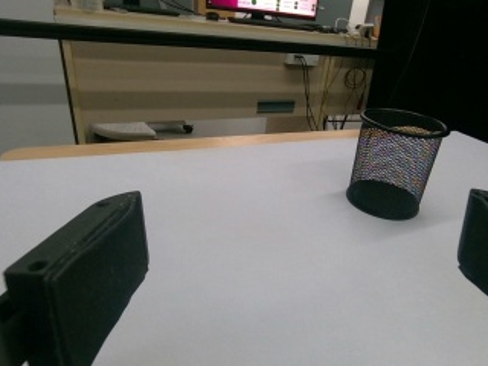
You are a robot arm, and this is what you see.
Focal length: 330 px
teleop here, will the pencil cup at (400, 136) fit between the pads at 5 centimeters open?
No.
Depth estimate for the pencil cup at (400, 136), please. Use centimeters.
31 centimeters.
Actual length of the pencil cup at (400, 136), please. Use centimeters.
12 centimeters.
